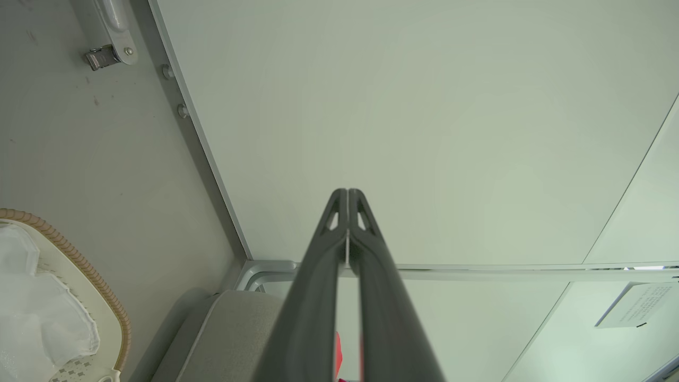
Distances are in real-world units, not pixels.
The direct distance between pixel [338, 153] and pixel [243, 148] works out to 25.5 centimeters.
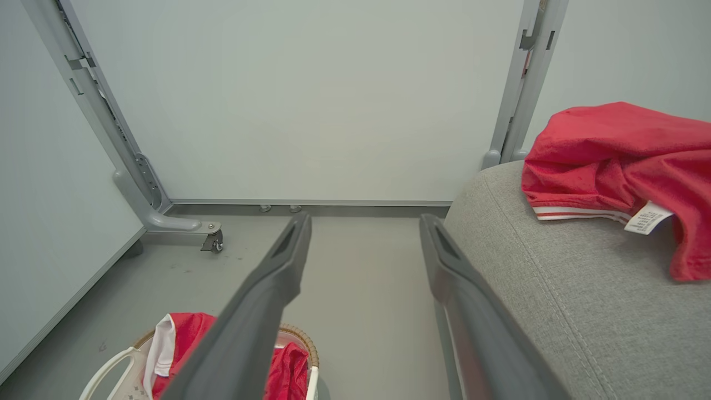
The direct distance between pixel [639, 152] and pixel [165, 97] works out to 86.8 centimeters.
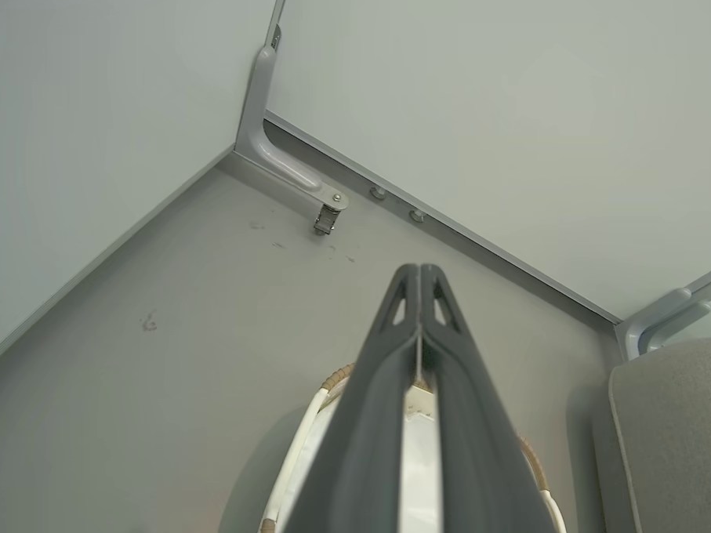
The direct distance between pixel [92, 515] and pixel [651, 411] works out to 71.4 centimeters.
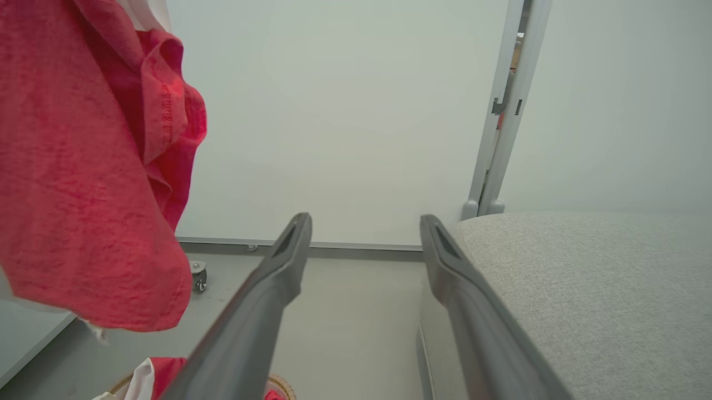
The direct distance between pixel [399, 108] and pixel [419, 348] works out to 54.9 centimeters.
